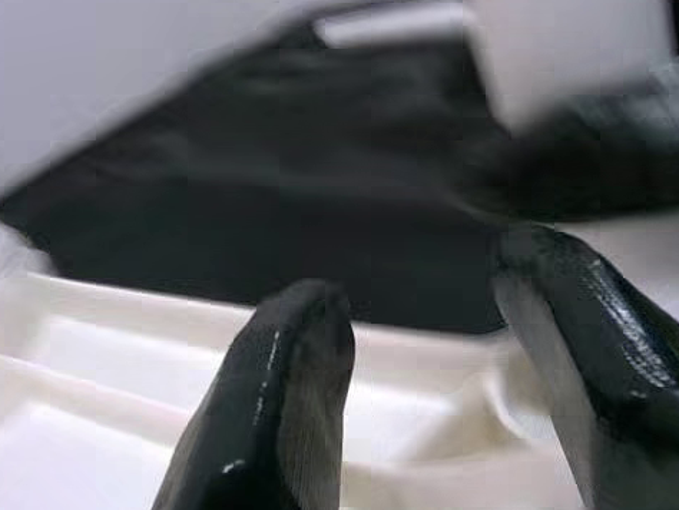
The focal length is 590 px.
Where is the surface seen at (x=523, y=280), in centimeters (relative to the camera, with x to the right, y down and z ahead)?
(2.6, 0.3, 8.0)

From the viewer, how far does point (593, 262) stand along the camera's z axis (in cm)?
7.5

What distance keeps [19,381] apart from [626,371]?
0.995ft

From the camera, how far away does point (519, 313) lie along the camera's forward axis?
0.282 ft

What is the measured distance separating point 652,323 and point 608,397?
0.012 meters

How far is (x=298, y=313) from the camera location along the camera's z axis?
3.21 inches

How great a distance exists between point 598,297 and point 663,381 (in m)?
0.013

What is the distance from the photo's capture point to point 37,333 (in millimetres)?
323

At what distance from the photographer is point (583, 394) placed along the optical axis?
0.062 meters

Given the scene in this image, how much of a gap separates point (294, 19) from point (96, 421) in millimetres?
709

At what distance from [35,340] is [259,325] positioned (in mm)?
284

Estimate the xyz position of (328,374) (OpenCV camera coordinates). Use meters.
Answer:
(-0.001, 0.017, 0.085)

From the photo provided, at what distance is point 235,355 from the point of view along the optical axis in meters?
0.075

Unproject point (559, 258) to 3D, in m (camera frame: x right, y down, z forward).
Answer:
(0.029, 0.000, 0.077)

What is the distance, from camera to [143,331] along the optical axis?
30.1 cm

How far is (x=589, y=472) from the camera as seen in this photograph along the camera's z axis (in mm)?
65

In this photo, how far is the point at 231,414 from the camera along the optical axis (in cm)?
6.6
